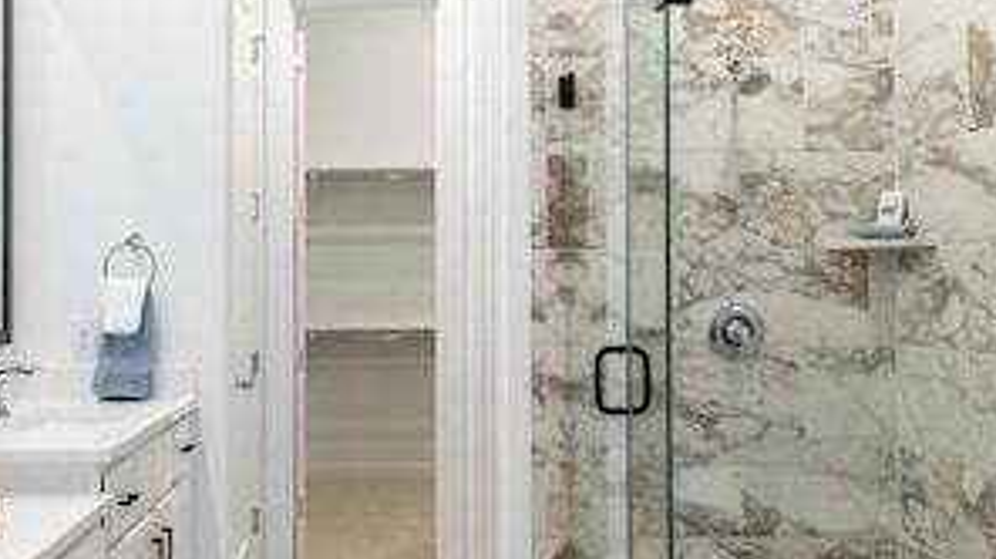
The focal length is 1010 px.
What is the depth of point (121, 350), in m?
2.809
